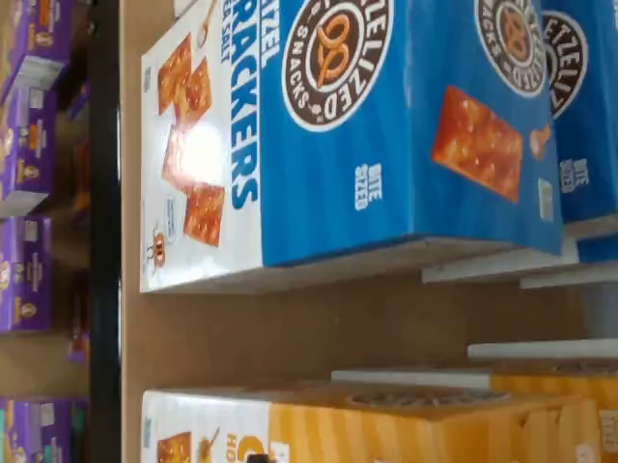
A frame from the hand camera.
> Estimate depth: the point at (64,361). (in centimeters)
The camera is 91.3 centimeters from the point at (64,361).
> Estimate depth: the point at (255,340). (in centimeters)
The camera is 36.5 centimeters from the point at (255,340).
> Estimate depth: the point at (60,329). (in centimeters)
The camera is 91.4 centimeters from the point at (60,329).
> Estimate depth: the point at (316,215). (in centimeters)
The camera is 19.5 centimeters from the point at (316,215).
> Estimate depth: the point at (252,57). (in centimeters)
The camera is 24.0 centimeters from the point at (252,57).
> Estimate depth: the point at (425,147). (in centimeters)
The camera is 16.5 centimeters from the point at (425,147).
